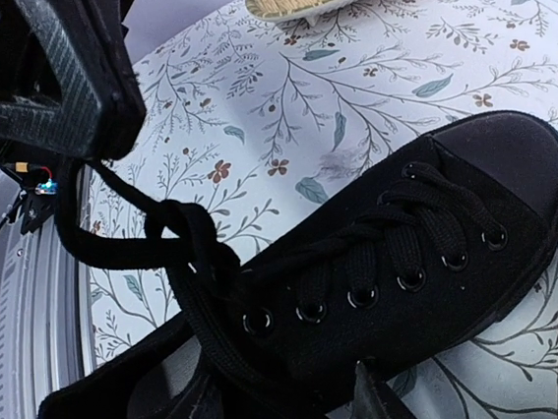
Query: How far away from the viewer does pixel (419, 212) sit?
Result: 107 mm.
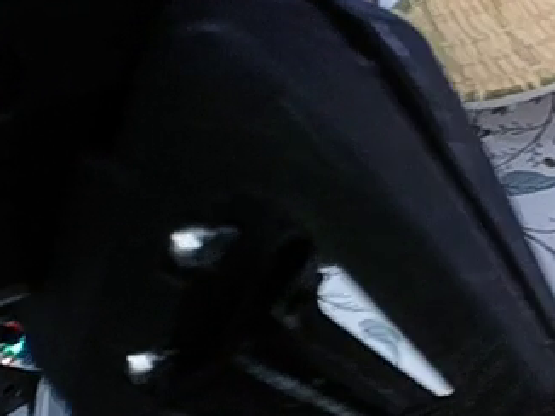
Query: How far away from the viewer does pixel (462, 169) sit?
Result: 67 mm.
